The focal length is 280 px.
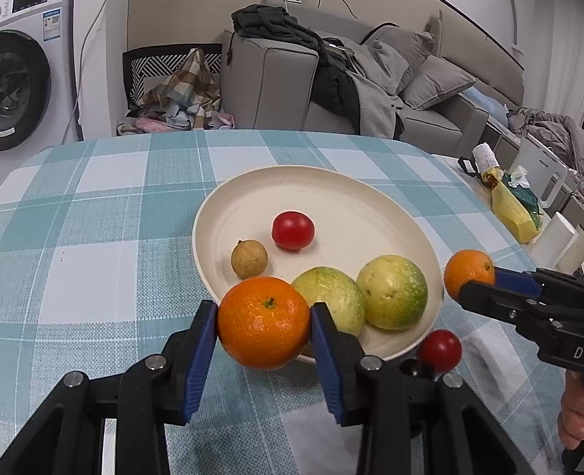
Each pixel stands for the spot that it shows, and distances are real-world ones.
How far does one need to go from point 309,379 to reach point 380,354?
5.2cm

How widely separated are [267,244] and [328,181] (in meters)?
0.115

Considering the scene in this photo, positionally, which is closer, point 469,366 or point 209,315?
point 209,315

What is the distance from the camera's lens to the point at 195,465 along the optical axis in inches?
4.64

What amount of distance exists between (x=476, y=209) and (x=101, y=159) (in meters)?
0.591

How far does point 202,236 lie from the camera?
21.9cm

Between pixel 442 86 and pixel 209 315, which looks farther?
pixel 442 86

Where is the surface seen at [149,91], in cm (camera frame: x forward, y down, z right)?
(137.2, -88.3, -83.2)

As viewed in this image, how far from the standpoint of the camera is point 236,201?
0.885ft

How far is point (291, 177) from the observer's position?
1.012 feet

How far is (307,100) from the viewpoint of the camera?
97.7cm

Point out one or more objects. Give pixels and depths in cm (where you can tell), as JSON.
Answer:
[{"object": "grey sofa", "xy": [269, 84], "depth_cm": 89.4}, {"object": "yellow bag", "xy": [514, 209]}, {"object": "red tomato", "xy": [293, 230], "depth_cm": 23.4}, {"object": "small brown fruit", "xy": [249, 259], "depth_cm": 20.6}, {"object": "cream plate", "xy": [363, 205], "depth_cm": 30.8}, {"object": "teal checked cloth", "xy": [88, 232], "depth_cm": 21.8}]

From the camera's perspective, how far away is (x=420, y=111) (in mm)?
1371

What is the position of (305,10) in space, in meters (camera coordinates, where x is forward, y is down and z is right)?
(1.232, -1.295, 0.117)

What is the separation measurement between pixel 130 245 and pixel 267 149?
246 mm

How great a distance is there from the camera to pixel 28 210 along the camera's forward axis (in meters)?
0.212

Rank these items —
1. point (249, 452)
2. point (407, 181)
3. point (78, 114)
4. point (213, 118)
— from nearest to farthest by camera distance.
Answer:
point (249, 452) → point (407, 181) → point (78, 114) → point (213, 118)

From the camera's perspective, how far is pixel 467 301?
15.7cm
